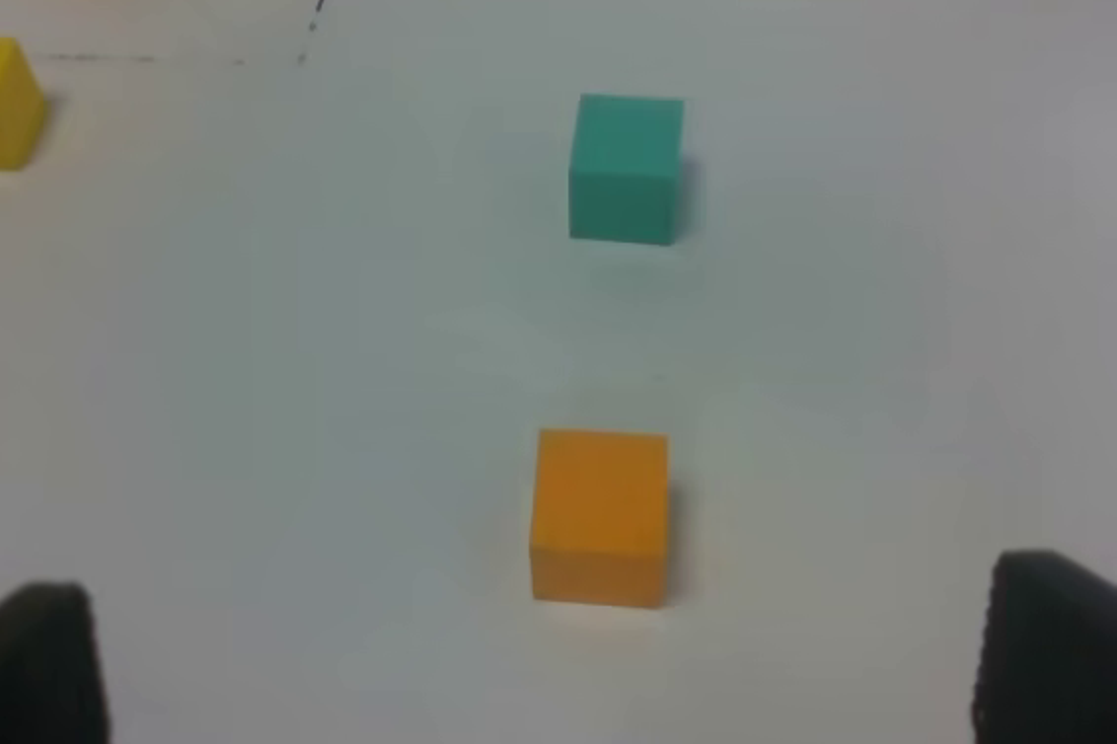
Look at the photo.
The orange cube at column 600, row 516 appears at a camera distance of 14 inches.
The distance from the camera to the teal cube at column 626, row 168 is 17 inches.
